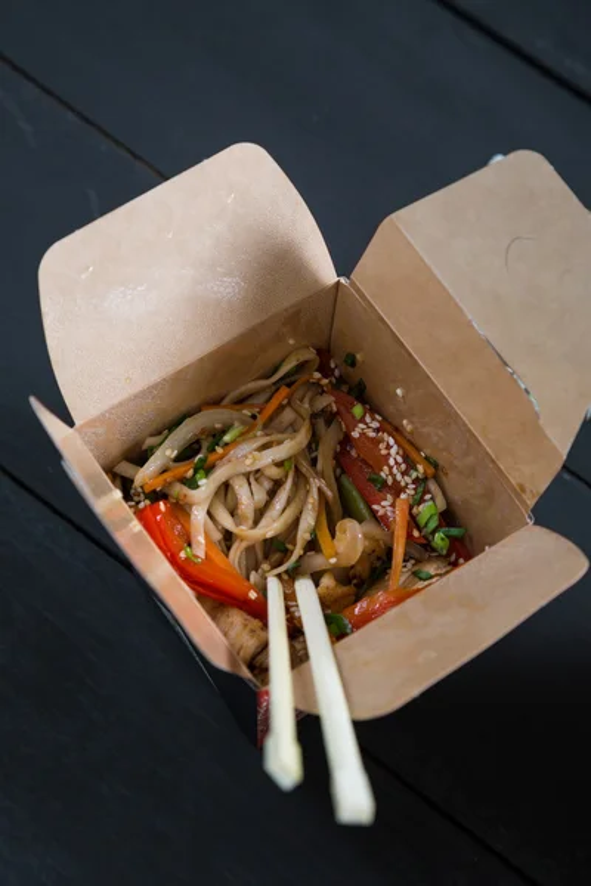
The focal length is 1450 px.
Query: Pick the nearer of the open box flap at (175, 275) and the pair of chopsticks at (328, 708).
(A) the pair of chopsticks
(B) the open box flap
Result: (A)
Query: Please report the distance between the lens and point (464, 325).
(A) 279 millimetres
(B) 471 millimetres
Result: (B)
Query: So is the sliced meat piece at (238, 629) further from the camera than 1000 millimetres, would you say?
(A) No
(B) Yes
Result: (A)
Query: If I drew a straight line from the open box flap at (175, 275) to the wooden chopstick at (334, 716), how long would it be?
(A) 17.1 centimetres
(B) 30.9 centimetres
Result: (A)
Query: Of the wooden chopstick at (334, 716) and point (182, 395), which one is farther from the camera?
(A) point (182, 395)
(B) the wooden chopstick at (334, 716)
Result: (A)
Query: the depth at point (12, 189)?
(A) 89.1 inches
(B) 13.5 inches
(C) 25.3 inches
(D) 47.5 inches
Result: (C)
